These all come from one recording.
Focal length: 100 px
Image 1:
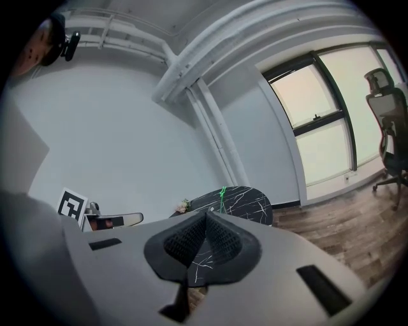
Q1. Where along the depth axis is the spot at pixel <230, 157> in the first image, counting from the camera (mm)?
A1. 1102

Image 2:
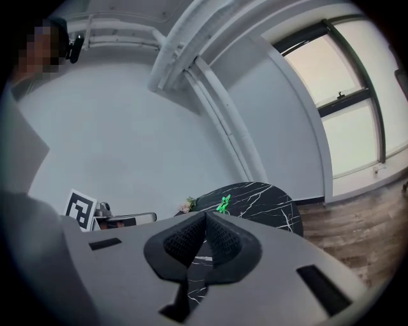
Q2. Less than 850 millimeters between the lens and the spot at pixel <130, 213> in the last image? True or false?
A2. true

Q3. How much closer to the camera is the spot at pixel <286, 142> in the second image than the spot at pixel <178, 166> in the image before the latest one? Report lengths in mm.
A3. 315

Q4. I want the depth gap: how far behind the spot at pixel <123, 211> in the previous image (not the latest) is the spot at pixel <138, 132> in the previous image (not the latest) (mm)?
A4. 280

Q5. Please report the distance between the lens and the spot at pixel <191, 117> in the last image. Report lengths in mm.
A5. 1195

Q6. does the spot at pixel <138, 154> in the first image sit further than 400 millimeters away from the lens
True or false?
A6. true

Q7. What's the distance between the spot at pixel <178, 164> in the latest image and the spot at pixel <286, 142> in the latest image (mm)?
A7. 1084

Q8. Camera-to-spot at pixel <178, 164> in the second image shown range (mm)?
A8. 907

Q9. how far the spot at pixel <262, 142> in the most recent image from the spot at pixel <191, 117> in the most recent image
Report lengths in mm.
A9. 913

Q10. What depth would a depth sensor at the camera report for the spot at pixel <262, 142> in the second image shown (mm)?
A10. 923

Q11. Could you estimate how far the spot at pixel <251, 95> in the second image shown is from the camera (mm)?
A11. 801

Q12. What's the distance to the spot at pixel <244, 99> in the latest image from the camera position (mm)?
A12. 855

